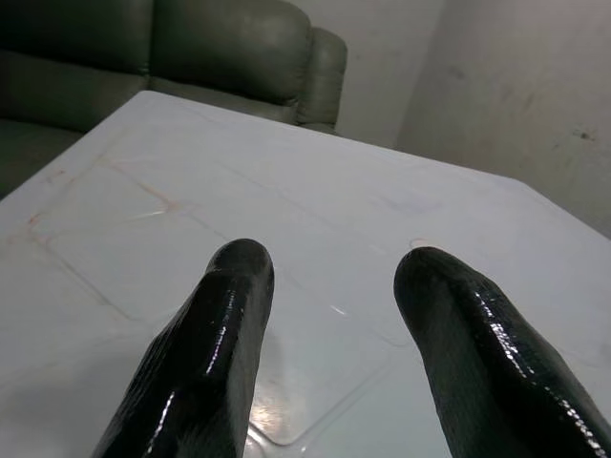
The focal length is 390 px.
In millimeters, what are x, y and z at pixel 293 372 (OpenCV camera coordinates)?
(-9, 83, 222)

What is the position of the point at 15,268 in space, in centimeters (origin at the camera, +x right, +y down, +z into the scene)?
(-17.5, 2.4, 23.0)

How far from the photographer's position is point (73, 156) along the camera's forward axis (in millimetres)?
374

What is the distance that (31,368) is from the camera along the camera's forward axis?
180 mm

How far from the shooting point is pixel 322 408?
20.7cm

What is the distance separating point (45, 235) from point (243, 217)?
0.16 meters

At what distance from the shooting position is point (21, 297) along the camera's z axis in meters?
0.21

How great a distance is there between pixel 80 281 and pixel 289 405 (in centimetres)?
14.7

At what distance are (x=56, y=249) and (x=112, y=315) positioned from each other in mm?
73

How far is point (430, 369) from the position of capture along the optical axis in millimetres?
87

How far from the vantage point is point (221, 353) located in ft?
0.20

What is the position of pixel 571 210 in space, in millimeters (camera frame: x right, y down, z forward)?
(584, -40, 863)

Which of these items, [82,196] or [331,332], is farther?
[82,196]

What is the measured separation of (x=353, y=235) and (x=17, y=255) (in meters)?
0.28

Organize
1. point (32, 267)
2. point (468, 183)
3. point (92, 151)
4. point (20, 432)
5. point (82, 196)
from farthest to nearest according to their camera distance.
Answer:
point (468, 183) → point (92, 151) → point (82, 196) → point (32, 267) → point (20, 432)

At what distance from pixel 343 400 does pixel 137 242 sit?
0.18 m

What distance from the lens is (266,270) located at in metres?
0.09

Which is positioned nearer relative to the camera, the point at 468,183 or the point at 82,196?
the point at 82,196

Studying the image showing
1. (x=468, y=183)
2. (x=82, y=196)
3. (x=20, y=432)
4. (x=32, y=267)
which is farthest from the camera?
(x=468, y=183)

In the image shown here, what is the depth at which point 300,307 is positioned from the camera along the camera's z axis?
27.5 cm

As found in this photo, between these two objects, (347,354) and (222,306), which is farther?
(347,354)

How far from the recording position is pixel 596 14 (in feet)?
2.82

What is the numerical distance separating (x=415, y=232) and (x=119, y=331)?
0.33m
